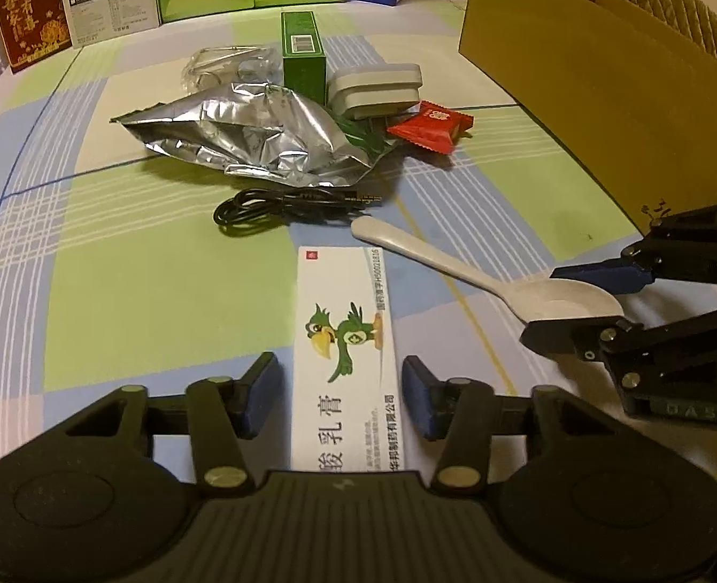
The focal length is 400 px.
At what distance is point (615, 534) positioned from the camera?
0.04 m

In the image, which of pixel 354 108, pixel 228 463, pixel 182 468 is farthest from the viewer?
pixel 354 108

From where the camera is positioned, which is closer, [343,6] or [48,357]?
[48,357]

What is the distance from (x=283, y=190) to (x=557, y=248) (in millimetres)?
170

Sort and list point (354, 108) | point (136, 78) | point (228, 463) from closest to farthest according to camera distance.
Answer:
point (228, 463) < point (354, 108) < point (136, 78)

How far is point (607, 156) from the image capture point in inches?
9.97

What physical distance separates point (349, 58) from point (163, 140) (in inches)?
8.85

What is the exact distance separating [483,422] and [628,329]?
9.6 cm

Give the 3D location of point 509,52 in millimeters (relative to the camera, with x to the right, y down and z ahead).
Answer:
(147, -225, 313)

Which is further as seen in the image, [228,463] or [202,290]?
[202,290]

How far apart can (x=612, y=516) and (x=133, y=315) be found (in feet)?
0.66

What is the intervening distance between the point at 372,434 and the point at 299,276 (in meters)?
0.07

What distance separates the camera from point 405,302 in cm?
19.5

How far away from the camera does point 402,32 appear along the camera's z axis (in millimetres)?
406

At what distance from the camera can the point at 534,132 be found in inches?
12.06

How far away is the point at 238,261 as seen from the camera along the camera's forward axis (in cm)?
20.1

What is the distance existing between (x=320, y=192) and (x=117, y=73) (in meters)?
0.30

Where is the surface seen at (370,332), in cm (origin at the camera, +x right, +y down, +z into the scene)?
(0.5, 1.6, 15.0)

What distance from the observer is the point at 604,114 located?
0.786ft

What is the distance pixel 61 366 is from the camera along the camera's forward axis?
0.15m

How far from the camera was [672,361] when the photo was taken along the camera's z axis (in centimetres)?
11.0

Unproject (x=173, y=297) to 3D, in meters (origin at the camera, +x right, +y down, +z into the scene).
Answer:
(-0.092, 0.004, 0.185)
